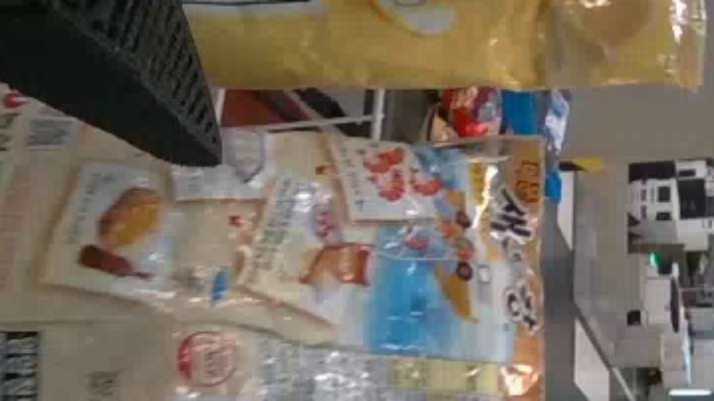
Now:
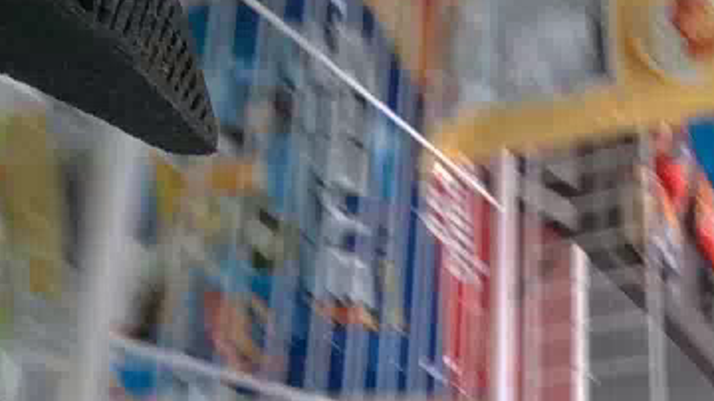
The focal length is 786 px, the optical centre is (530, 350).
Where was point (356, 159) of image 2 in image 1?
out of view
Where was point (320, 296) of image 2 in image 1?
out of view
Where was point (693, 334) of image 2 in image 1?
hidden
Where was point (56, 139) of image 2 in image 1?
out of view
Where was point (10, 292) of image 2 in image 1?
out of view
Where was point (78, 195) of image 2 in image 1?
out of view
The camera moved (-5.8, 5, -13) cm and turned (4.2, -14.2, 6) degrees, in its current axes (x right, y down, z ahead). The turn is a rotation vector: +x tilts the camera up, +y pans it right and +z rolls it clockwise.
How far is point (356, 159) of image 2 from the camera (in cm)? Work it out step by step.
Same point in image 1: out of view, so can't triangulate
Depth by eye ≈ 44.5 cm
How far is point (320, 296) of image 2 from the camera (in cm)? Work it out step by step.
Same point in image 1: out of view, so can't triangulate
Depth by eye ≈ 43.0 cm
